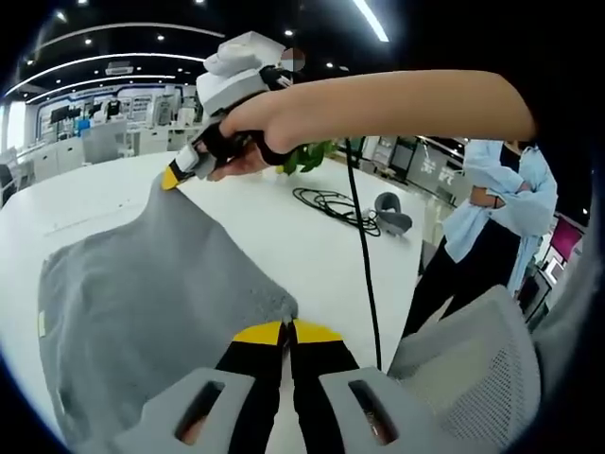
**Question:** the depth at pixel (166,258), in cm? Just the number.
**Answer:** 24.4

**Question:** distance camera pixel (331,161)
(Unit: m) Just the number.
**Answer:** 1.617

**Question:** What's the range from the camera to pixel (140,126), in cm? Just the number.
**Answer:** 204.9

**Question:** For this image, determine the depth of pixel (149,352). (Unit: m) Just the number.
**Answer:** 0.147

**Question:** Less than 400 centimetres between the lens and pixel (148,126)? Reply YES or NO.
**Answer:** YES.

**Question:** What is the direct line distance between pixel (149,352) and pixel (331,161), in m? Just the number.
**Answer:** 1.706

